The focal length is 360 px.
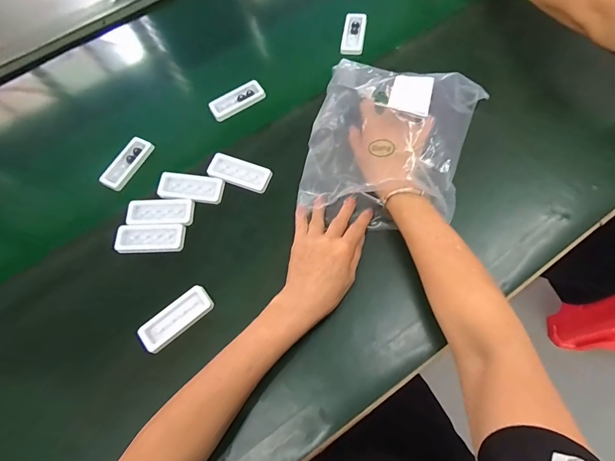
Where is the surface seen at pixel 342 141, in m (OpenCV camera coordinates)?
(0.048, -0.117, 0.467)

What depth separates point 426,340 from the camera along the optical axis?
394 millimetres

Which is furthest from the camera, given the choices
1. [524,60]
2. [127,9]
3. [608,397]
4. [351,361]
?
[608,397]

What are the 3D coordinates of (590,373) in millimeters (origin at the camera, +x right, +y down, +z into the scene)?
(891, 450, 1041)

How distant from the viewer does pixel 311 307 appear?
1.231ft

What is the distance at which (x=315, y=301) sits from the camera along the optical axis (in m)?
0.38

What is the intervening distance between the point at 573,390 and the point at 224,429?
3.912 feet

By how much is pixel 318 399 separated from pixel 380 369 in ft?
0.25

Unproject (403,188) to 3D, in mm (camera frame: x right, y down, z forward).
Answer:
(115, -50, 417)

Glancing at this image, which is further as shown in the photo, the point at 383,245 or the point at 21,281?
the point at 21,281

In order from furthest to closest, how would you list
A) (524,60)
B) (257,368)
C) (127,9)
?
(127,9) → (524,60) → (257,368)

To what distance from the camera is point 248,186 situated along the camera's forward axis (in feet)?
1.69

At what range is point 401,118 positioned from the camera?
40.0 centimetres

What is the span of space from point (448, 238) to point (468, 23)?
18.48 inches

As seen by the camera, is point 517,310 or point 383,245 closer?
point 383,245

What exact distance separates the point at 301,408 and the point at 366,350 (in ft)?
0.31

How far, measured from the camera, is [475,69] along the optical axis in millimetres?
567

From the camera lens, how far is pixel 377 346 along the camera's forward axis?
40.3cm

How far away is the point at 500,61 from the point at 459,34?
0.293ft

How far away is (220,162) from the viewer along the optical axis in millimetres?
528

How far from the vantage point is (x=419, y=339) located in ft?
1.30

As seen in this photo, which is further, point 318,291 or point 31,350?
point 31,350

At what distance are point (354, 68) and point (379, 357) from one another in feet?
1.26
